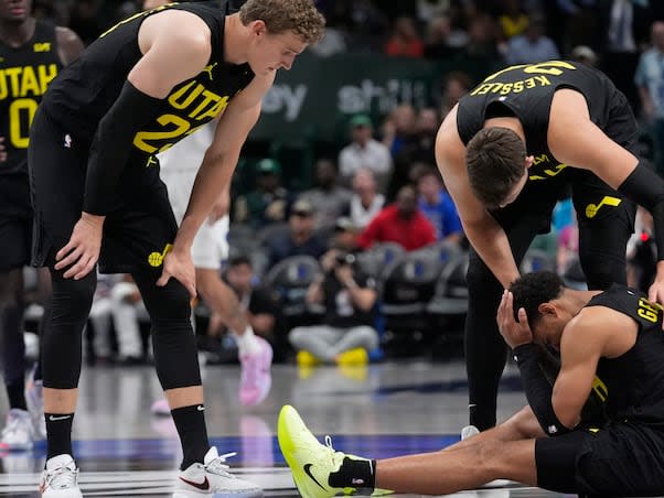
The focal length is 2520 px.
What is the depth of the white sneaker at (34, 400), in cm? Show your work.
Edge pixels: (35, 364), (39, 438)
Actual span across the line of sight ≈ 35.7 cm
Span in pixels = √((39 − 35)² + (438 − 364)²) = 74 px
Depth = focal length × actual span ÷ span in pixels = 2520 × 35.7 ÷ 74 = 1215.7 cm
